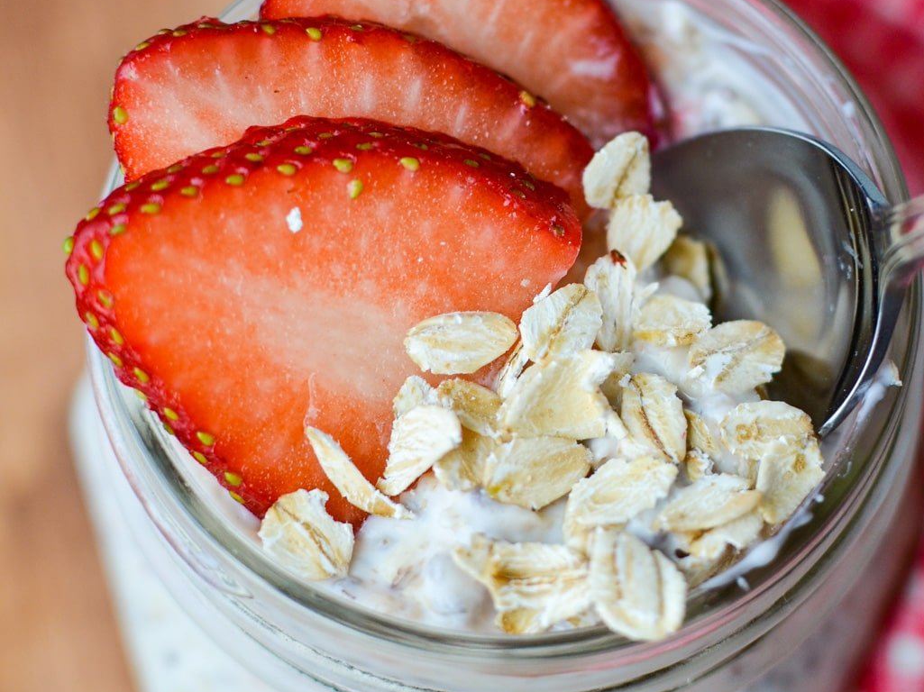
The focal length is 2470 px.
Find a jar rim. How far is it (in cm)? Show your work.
Location: (551, 648)
Edge pixels: (278, 641), (901, 175)
Apparent span = √((901 - 278)² + (641 - 175)²) = 778 px
Actual span ≈ 6.7 cm
Distance = focal length · actual span / apparent span = 2470 · 6.7 / 778 = 21.3 cm
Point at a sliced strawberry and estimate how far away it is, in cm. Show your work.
Location: (306, 283)
Edge pixels: (111, 356), (559, 191)
Apparent span = √((559 - 111)² + (356 - 191)²) = 477 px
Actual span ≈ 4.0 cm
Distance = focal length · actual span / apparent span = 2470 · 4.0 / 477 = 20.7 cm
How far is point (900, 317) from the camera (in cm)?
22.4
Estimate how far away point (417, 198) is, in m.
0.206
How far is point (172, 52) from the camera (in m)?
0.210
